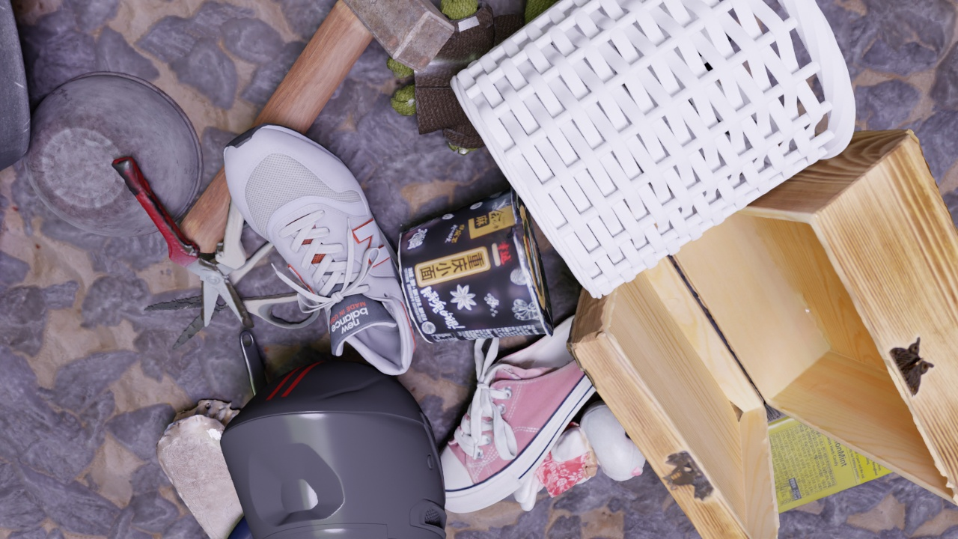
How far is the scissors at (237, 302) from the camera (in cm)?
64.9
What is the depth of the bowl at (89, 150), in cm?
57.8
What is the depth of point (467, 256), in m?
0.547
